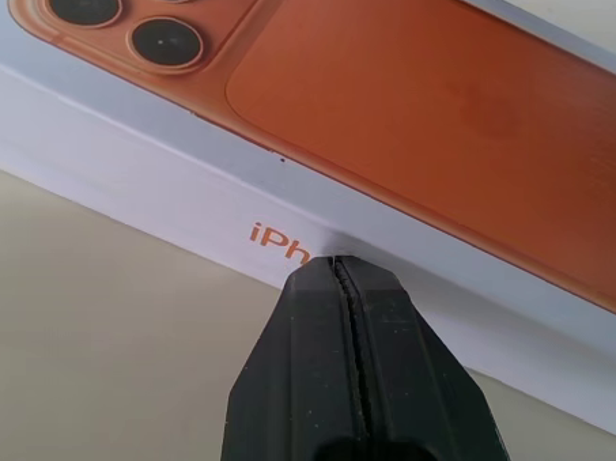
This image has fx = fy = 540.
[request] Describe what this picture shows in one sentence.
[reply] A black gripper points at the side of a white iPhone box with an orange phone pictured on top, lying on a pale beige surface.
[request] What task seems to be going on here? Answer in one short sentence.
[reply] The gripper seems to be touching or pushing a phone box on a flat surface.
[request] How far does the camera sit from pixel column 547, row 248? Tell me briefly.
[reply] 9.8cm from the camera.
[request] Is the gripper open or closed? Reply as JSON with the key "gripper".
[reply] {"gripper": "closed"}
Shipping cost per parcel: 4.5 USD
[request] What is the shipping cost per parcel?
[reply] 4.5 USD
